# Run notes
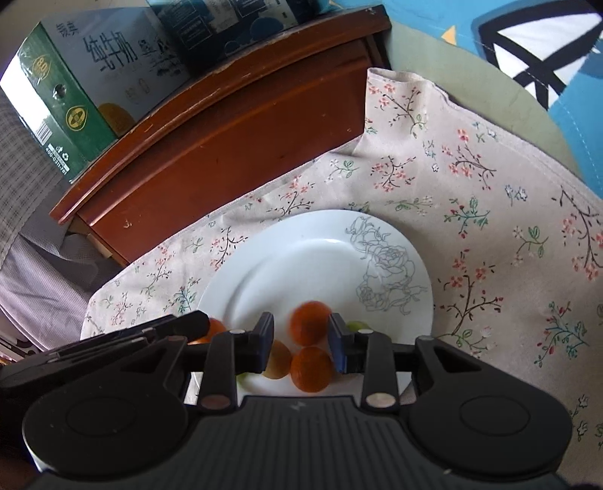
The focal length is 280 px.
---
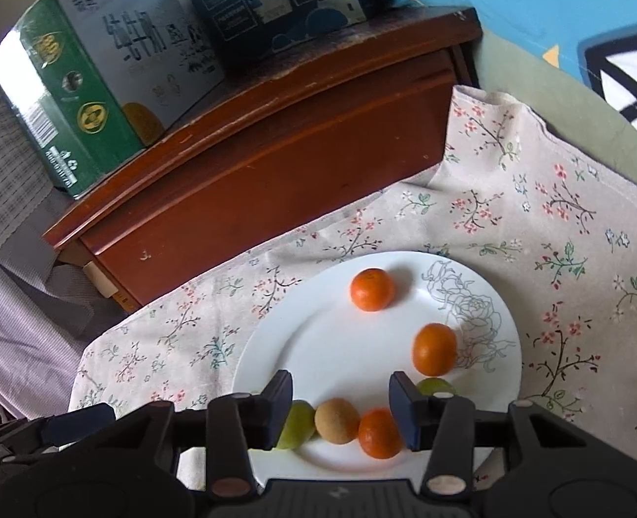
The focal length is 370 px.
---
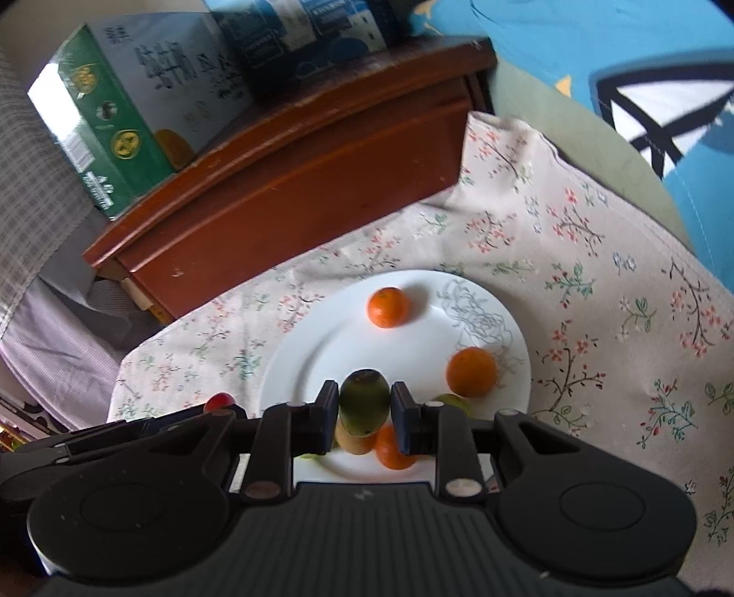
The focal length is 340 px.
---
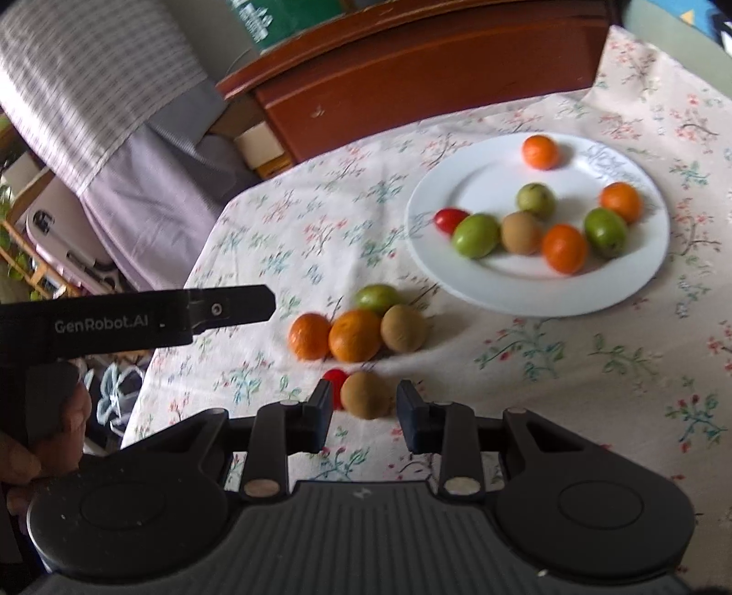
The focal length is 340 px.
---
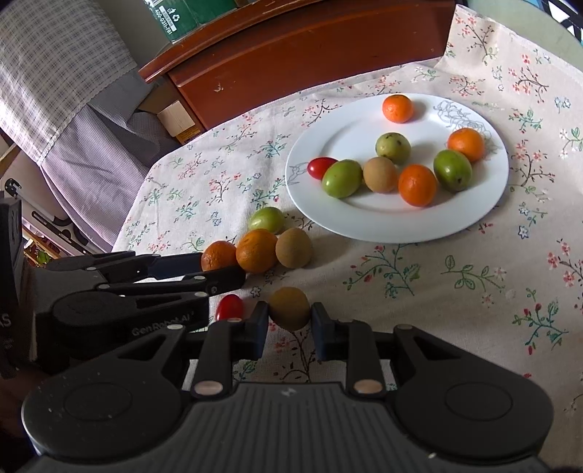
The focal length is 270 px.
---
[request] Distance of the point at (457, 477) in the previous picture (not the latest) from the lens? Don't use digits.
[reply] Six centimetres
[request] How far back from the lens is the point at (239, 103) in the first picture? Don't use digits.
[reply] Twenty-six centimetres
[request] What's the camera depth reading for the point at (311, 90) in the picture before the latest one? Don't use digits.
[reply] Thirty-four centimetres
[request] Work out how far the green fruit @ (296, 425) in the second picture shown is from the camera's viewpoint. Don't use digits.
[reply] Twenty-one centimetres
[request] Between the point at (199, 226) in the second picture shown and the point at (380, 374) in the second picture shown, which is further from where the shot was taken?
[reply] The point at (199, 226) in the second picture shown
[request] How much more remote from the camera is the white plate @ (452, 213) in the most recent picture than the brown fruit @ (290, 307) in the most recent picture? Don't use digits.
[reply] Two centimetres
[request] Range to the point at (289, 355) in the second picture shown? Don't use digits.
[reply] Twenty-eight centimetres
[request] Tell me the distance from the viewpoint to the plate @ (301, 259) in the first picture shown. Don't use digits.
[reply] Twenty-six centimetres
